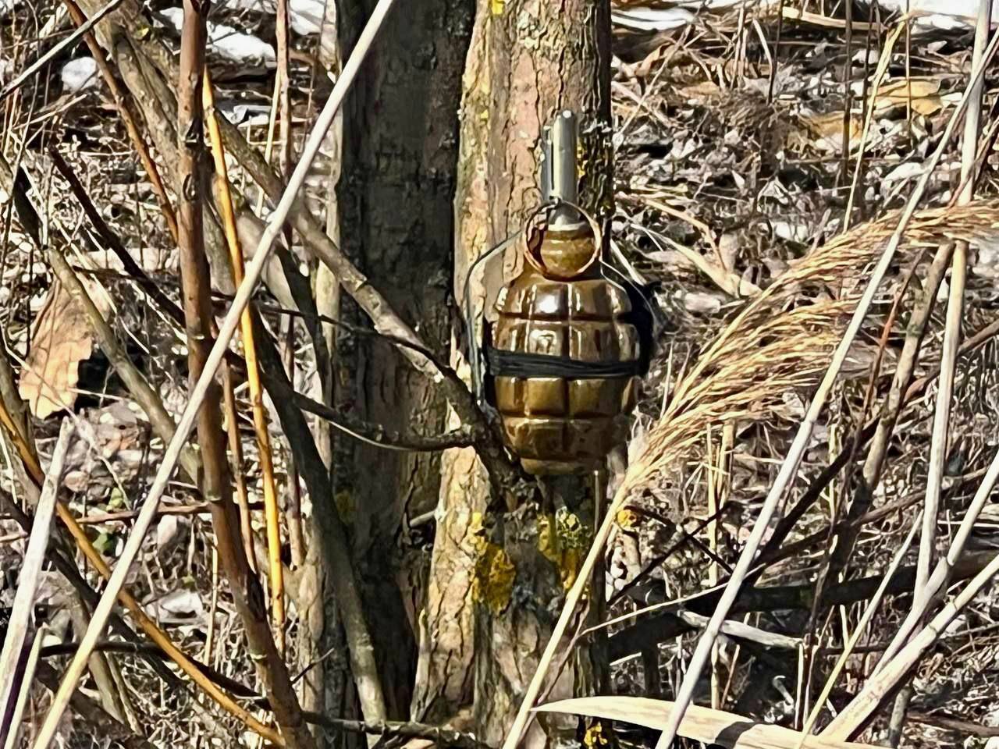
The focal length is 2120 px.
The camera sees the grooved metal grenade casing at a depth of 74.7 centimeters.
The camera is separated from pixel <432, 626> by 92.1 centimeters.
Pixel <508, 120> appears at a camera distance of 79.5 centimeters.
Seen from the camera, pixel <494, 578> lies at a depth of 82.6 centimeters.
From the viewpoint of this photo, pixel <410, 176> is 93.7 centimeters away.
